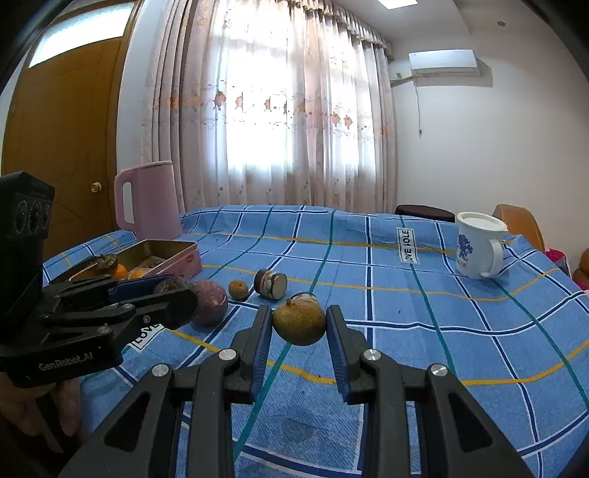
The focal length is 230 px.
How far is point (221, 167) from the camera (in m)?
1.151
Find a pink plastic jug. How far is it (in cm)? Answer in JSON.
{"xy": [156, 216], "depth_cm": 49.9}
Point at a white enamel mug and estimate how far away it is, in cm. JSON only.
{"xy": [479, 251], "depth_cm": 27.3}
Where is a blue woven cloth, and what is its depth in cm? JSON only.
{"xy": [387, 296], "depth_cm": 26.8}
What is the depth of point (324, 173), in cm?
164.3
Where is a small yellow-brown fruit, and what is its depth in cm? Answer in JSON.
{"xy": [299, 321], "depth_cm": 10.8}
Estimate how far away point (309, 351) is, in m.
0.190
